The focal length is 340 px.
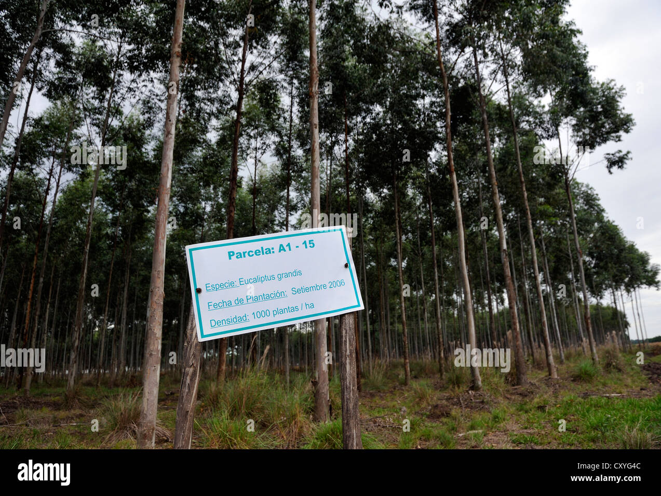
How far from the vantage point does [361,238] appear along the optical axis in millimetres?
15475

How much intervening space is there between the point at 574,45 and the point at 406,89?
21.0ft

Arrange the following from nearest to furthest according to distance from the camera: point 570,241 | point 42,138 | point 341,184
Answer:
point 42,138
point 341,184
point 570,241

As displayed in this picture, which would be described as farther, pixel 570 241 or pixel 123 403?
pixel 570 241

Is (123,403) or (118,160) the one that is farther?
(118,160)

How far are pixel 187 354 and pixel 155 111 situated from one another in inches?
480

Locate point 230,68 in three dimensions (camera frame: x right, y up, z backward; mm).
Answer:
(-3075, 5488, -10276)

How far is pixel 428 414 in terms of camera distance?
7251 millimetres

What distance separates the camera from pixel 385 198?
1584 cm

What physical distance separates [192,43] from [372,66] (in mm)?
5549

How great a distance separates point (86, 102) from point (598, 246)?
29.4 metres

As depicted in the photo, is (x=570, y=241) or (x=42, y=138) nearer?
(x=42, y=138)

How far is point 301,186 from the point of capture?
1696 centimetres

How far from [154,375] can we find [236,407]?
1376 mm

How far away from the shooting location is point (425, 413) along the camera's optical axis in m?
7.33

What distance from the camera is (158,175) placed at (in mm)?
14624

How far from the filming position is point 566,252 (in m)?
22.2

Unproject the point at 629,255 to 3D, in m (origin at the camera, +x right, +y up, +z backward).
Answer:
(20.58, -0.50, -23.21)

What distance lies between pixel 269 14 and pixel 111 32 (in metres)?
4.86

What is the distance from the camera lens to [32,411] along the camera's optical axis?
829 cm

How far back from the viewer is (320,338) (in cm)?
643

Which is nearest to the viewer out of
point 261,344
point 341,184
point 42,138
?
point 42,138

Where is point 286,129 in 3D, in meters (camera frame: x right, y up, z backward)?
(-1.92, 5.16, -14.57)
